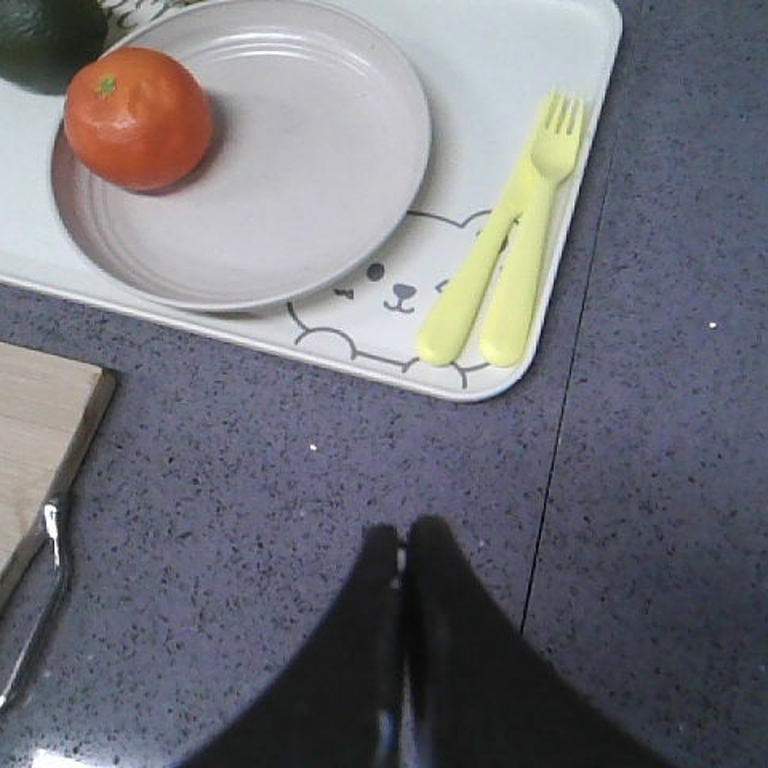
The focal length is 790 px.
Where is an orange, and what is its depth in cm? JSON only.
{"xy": [138, 108], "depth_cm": 38.4}
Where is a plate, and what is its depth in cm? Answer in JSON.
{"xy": [308, 176], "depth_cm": 43.3}
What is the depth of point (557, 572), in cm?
34.4
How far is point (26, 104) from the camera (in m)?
0.47
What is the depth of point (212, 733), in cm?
32.7
